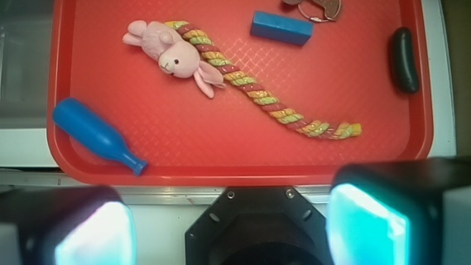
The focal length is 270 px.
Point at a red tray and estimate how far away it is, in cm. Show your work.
Position in the image: (228, 170)
Endpoints: (51, 50), (425, 50)
Span in pixels = 425 - 51 = 374 px
Actual span ~ 40.2 cm
Depth = focal length * actual span / span in pixels = 270 * 40.2 / 374 = 29.0 cm
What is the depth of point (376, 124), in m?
0.289
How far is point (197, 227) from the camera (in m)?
0.264
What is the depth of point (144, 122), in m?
0.287
